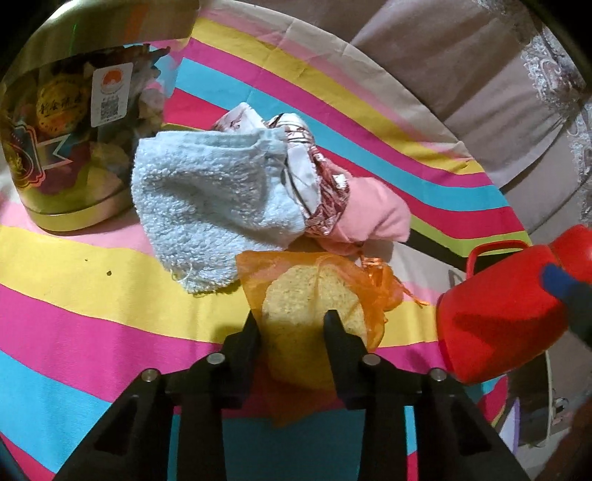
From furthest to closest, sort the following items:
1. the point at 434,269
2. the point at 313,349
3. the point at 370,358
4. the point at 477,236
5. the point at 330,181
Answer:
the point at 477,236 > the point at 434,269 > the point at 330,181 > the point at 313,349 > the point at 370,358

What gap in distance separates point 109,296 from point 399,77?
50.3 cm

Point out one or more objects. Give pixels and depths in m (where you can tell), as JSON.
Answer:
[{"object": "pink cloth", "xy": [374, 211], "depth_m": 0.152}, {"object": "patterned cloth", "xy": [303, 174], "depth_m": 0.127}, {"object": "light blue towel", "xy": [207, 200], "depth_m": 0.090}, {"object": "orange mesh pouch", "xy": [315, 296]}, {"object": "striped tablecloth", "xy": [74, 289]}]

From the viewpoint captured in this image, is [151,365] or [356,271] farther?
[356,271]

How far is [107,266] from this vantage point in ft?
0.33

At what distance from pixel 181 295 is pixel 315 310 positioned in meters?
0.07

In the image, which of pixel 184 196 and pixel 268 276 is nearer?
pixel 184 196

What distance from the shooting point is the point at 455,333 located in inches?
7.12

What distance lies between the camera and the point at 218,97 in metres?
0.24

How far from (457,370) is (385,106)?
1.420 feet

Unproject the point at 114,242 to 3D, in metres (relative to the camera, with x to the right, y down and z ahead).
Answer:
(-0.108, -0.008, 0.108)

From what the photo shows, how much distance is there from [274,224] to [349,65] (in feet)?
1.16

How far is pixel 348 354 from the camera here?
8.2cm

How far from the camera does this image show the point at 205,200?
0.295ft

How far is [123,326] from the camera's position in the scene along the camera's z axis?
0.296 ft

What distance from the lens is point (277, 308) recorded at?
108 mm

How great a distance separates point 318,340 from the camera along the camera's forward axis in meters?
0.11

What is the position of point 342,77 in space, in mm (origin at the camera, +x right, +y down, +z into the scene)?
(86, -301, 290)
